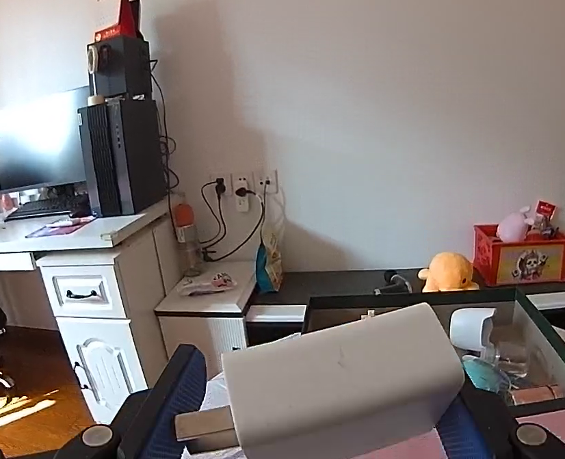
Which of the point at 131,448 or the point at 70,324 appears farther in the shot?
the point at 70,324

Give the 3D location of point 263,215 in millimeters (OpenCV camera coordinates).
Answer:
(-73, -51, 1571)

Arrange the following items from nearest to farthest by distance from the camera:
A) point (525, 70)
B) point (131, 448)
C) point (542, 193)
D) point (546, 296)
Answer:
point (131, 448), point (546, 296), point (525, 70), point (542, 193)

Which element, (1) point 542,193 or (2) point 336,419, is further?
(1) point 542,193

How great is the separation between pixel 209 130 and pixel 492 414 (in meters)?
1.547

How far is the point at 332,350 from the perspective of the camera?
3.51 inches

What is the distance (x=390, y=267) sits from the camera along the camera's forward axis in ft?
5.152

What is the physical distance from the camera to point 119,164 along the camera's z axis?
1259 mm

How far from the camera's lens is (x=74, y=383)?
1.609 metres

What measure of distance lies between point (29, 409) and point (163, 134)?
1271 mm

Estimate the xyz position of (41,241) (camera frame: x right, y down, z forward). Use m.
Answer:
(-0.744, 0.030, 1.147)

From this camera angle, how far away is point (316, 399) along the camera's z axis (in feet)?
0.266

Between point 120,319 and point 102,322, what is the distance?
0.234 feet

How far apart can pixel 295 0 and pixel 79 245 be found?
1107 mm

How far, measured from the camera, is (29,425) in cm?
132.5

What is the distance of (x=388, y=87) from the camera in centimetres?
141.2

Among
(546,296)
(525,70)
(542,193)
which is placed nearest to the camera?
(546,296)

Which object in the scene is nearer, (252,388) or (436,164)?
(252,388)

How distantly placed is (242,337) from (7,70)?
1.655 metres

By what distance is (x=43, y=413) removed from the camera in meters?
1.398

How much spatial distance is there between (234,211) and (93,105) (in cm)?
65.4

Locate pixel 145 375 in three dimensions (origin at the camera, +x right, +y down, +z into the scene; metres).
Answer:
(-0.438, 0.454, 1.227)

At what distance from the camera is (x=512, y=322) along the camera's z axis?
498 mm
